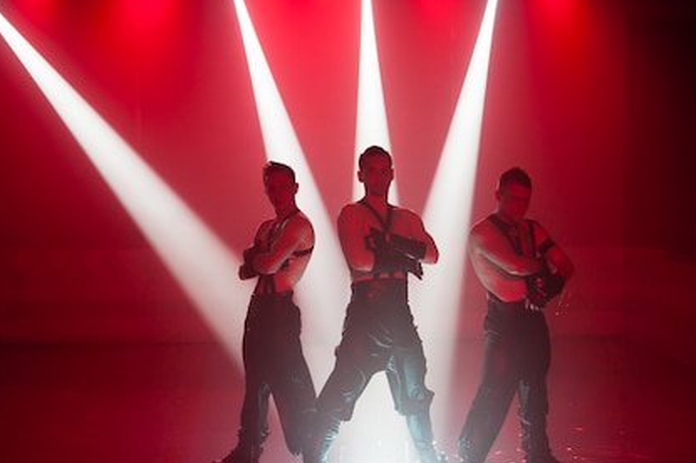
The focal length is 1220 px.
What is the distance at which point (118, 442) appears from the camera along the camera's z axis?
7.93m

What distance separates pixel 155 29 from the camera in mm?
13453

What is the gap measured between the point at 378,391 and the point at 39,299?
4676mm

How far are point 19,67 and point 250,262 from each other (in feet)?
24.8

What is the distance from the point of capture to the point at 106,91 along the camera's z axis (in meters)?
13.4

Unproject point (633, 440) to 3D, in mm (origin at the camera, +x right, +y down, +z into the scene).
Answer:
(1857, 1360, 7901)

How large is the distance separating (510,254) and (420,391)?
883mm

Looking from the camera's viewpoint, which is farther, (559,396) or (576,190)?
(576,190)

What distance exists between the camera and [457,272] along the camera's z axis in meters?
13.4

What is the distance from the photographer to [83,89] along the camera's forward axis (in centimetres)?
1341

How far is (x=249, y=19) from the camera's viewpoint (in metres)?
13.3

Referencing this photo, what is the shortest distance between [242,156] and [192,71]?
1.10 m

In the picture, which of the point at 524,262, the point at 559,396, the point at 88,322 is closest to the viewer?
the point at 524,262

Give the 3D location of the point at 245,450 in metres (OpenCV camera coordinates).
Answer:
(-0.59, 1.27, 7.09)

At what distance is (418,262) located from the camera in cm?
655

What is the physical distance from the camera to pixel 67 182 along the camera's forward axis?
44.3 feet

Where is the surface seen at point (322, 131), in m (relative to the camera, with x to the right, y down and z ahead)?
(-0.28, -1.10, 13.46)

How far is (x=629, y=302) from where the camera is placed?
13.2m

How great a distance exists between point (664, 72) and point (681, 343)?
3.91 meters

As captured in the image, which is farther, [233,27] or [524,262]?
[233,27]

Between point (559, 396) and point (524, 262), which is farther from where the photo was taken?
point (559, 396)

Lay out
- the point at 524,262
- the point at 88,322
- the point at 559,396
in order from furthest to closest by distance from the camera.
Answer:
the point at 88,322 → the point at 559,396 → the point at 524,262

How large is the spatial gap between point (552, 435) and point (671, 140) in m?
6.63
